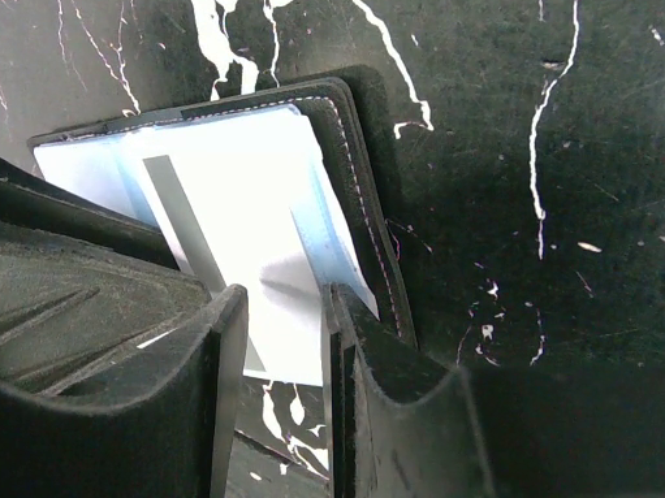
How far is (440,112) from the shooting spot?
4.54 inches

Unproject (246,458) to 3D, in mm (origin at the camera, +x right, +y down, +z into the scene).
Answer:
(-43, 103, 254)

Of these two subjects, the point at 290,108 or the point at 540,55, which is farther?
the point at 290,108

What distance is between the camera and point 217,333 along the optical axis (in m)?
0.101

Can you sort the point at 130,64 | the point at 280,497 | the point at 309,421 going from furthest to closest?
the point at 280,497, the point at 309,421, the point at 130,64

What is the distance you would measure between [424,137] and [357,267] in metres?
0.041

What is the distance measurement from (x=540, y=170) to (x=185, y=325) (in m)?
0.082

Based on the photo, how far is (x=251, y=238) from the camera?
149 mm

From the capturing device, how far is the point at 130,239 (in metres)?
0.166

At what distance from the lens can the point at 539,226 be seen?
0.116 meters

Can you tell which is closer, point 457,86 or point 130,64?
point 457,86

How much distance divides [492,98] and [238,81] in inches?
2.75

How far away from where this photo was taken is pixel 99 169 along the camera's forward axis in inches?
6.77

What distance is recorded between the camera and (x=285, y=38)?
127 mm

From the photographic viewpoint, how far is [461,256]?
13.0 centimetres

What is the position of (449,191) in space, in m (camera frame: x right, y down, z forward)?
(0.028, -0.014, 0.124)

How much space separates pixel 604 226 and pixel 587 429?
8.7cm

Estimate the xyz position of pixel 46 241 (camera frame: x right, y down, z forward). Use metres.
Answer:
(-0.080, -0.002, 0.139)

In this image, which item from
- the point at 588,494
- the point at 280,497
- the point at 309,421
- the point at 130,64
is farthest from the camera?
the point at 280,497

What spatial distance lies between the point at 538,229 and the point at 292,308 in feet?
0.250

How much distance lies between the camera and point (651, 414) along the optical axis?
0.111 feet
